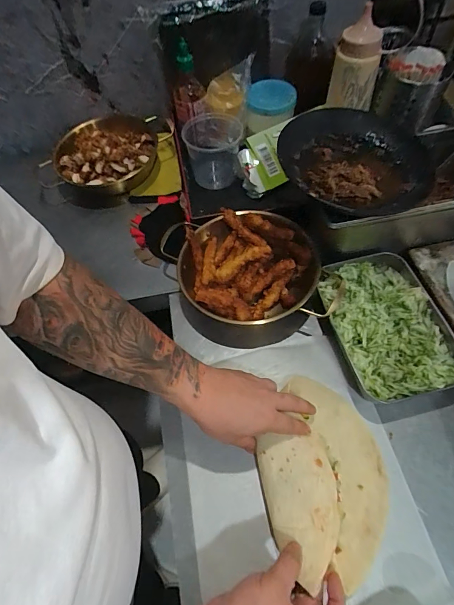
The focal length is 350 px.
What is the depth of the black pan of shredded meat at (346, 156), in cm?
52.1
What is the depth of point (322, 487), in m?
0.41
